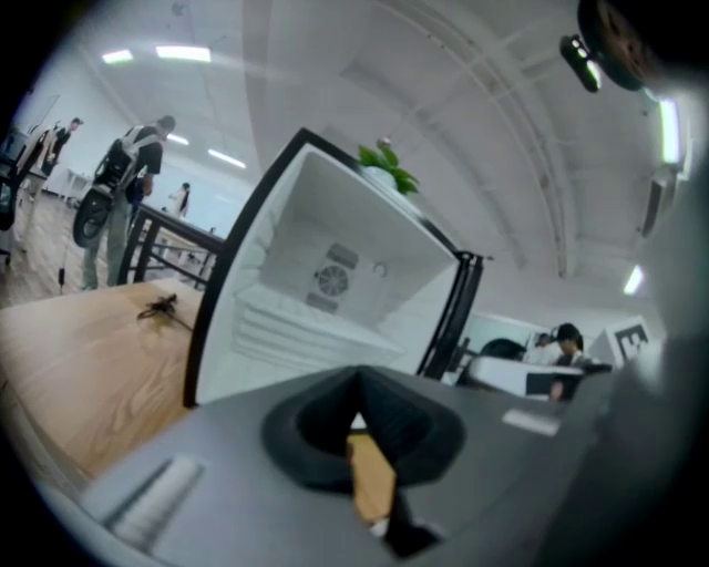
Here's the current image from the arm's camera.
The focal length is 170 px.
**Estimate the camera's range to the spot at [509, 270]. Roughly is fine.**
about 150 inches

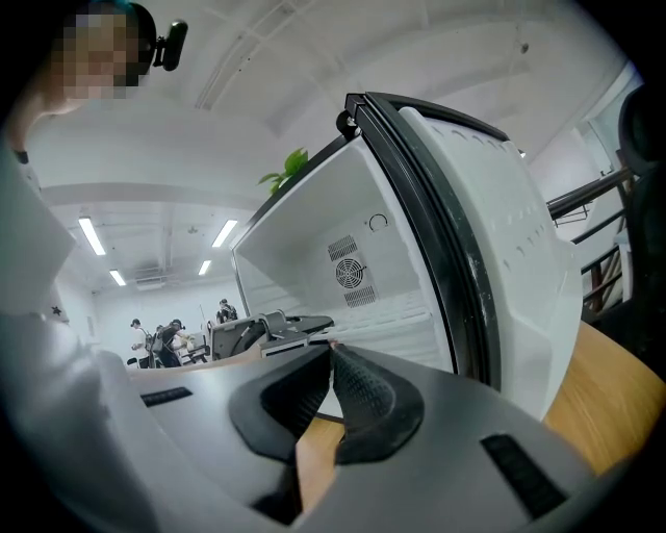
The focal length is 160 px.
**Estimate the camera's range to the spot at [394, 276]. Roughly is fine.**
about 14 inches

